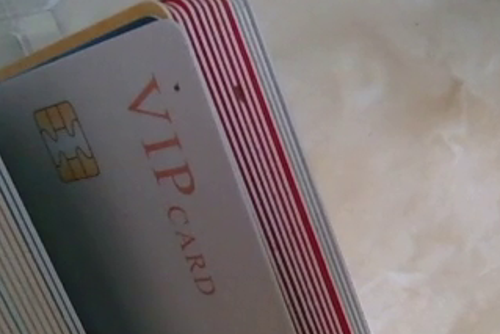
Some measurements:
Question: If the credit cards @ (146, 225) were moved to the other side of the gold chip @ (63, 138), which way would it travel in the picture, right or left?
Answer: left

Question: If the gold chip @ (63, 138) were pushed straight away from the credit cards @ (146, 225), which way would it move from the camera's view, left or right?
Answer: left

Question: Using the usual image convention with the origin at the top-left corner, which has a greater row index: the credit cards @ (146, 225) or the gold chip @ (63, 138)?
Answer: the credit cards

